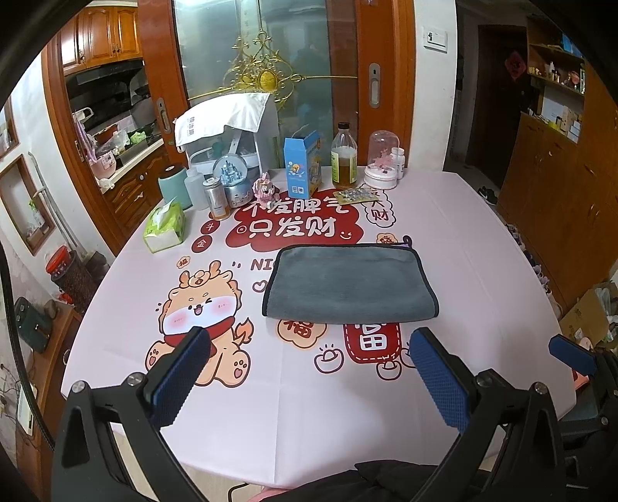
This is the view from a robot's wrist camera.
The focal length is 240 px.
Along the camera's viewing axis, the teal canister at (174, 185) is 60.7 cm out.
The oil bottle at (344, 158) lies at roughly 60.4 cm from the camera.
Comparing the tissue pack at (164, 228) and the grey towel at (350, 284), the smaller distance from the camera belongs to the grey towel.
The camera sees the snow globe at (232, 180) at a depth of 60.8 cm.
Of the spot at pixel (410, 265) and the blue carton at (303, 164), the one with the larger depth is the blue carton at (303, 164).
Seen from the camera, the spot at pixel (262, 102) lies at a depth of 57.6 cm.
